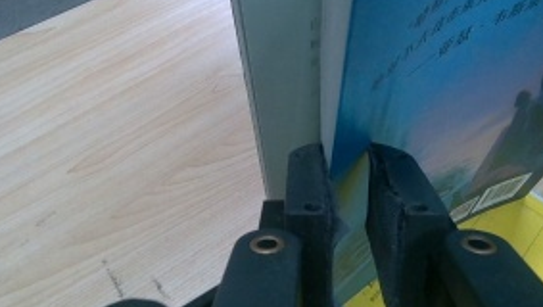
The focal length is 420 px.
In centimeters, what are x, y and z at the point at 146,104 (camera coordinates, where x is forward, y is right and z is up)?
(35.1, -10.2, 4.0)

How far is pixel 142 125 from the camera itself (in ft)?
1.108

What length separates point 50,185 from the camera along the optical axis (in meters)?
0.312

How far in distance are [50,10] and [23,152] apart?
50.31 inches

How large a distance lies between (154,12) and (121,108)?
0.123 m

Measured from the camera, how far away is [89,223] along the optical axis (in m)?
0.293

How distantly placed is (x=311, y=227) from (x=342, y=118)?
2.7 cm

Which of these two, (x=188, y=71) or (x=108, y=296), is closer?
(x=108, y=296)

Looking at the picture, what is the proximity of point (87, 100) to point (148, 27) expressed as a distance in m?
0.097

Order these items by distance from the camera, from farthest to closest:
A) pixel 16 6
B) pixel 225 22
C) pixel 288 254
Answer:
pixel 16 6
pixel 225 22
pixel 288 254

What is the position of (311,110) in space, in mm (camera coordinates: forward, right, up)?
(101, 10, 10)

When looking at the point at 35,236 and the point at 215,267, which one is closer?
the point at 215,267

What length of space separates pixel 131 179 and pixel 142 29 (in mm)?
166

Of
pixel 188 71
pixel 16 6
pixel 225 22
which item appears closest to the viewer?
pixel 188 71

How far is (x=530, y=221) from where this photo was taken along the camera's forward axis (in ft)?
0.835

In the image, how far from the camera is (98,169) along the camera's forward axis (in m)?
0.317

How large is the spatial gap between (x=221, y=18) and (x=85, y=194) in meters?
0.208

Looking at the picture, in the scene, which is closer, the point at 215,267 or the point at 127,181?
the point at 215,267

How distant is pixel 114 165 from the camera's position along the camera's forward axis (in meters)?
0.317

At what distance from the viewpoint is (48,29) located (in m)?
0.410

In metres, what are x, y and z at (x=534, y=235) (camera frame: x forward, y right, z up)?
(0.249, 0.166, -0.051)

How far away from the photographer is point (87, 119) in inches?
13.56

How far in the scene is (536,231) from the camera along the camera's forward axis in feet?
0.820
